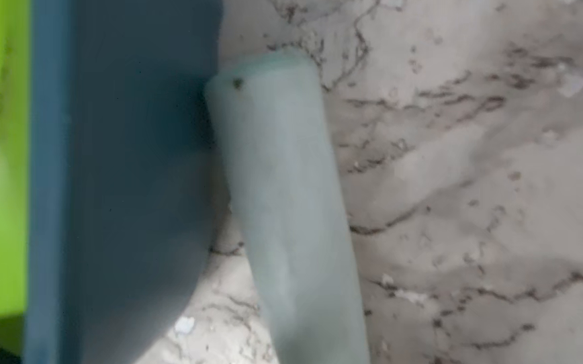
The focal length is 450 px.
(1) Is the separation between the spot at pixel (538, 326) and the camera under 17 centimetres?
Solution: Yes.
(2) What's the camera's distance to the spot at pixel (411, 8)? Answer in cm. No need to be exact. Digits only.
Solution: 10
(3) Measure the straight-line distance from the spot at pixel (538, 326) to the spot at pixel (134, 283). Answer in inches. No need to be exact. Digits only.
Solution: 3
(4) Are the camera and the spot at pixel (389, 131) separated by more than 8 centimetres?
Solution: Yes.
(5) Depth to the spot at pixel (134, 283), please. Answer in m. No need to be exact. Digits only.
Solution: 0.08
